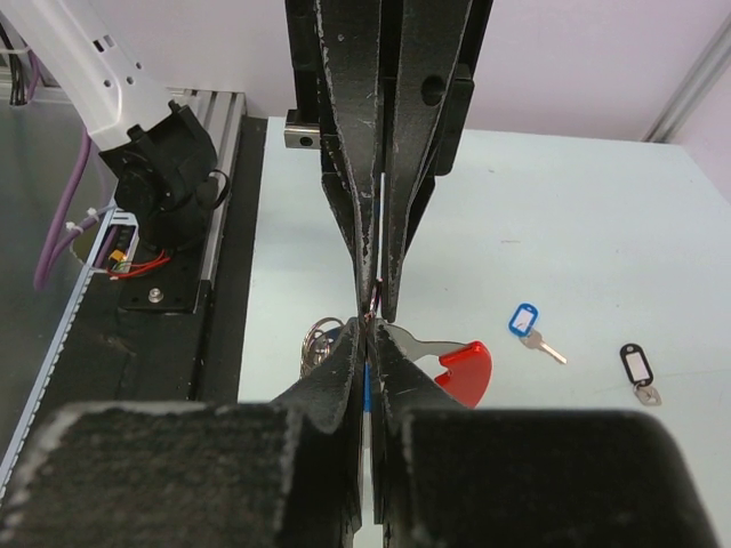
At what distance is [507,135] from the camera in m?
0.71

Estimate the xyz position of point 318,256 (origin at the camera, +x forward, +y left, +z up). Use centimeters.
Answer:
(51.1, 6.0, 2.3)

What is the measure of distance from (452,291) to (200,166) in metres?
0.29

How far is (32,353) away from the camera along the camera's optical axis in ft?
1.31

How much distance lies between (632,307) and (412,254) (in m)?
0.27

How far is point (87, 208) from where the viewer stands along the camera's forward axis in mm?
515

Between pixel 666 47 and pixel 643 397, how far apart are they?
56.2 cm

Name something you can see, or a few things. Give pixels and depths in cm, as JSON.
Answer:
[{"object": "blue-tagged key", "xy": [525, 319], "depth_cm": 48.7}]

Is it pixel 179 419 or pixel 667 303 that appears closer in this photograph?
pixel 179 419

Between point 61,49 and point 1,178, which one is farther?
point 1,178

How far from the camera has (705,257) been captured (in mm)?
592

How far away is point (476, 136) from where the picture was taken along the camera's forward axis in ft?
2.30

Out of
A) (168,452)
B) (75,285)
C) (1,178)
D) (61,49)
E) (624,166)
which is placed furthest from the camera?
(624,166)

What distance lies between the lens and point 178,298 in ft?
1.46

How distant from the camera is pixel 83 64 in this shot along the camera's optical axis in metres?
0.34

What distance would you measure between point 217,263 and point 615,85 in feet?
2.25

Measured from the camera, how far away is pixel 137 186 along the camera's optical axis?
388 mm

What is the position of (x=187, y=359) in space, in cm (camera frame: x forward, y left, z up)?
(41.0, 16.9, -7.6)
